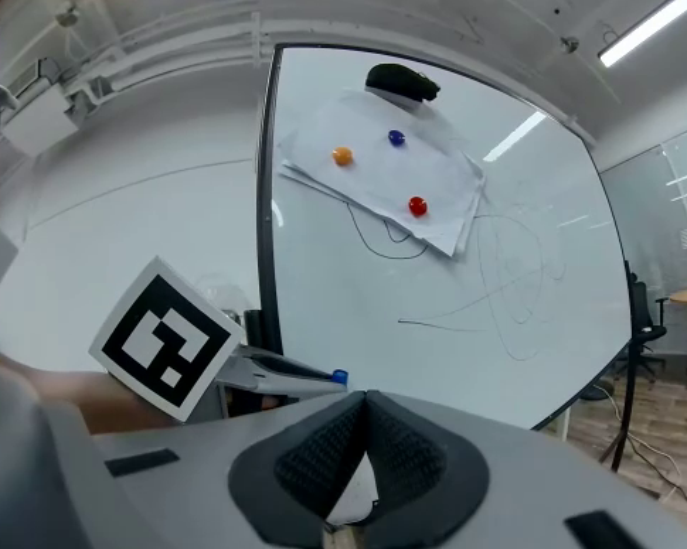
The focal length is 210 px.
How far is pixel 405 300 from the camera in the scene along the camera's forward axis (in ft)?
0.921

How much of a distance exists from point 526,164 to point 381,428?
612 millimetres

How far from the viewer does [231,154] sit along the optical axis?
4.293ft

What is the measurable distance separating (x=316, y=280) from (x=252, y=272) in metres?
1.027

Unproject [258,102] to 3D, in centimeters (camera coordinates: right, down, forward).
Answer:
(-69.8, -136.1, 141.2)

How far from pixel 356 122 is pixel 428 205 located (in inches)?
7.40

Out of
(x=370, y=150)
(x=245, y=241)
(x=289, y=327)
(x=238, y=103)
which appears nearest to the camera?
(x=289, y=327)

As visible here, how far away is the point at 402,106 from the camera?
33.7cm

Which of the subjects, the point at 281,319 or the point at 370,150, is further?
the point at 370,150

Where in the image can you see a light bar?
(649,21)

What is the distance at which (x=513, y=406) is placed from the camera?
0.271 metres

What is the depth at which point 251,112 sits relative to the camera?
1.390 meters

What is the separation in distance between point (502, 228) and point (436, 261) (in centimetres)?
16.7

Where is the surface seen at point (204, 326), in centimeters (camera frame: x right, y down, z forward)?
(-7.5, 2.7, 10.3)

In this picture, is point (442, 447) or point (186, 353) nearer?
point (442, 447)

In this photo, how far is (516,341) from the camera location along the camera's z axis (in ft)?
0.960

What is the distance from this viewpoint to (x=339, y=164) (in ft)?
0.992

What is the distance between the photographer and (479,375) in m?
0.274
